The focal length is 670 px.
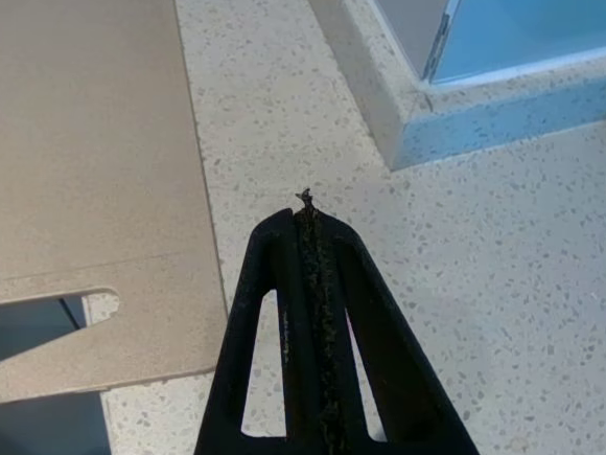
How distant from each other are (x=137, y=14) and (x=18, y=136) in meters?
0.107

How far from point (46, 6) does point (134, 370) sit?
238mm

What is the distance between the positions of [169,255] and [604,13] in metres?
0.237

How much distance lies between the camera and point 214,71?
15.15 inches

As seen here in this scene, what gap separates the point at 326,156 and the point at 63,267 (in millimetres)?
145

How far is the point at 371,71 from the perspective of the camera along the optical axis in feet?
1.165

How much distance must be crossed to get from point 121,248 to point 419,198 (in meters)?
0.151

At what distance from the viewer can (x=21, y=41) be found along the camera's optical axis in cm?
38.4

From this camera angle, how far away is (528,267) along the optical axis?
13.31 inches

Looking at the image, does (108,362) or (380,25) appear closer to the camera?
(108,362)

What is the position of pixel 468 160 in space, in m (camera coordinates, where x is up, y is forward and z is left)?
(0.035, 0.369, -0.086)

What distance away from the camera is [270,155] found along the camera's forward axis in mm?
357

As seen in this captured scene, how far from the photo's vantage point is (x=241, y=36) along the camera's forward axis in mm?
402

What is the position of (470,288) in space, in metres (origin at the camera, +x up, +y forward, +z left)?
(-0.029, 0.328, -0.078)

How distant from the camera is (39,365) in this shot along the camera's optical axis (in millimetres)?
287

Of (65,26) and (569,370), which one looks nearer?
(569,370)

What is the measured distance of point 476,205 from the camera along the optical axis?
13.94 inches

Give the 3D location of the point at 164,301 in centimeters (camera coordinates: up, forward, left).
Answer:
(-3.4, 30.6, 6.4)

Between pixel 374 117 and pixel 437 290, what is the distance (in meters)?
0.097

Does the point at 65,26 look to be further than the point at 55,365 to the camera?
Yes

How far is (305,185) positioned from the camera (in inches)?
13.73
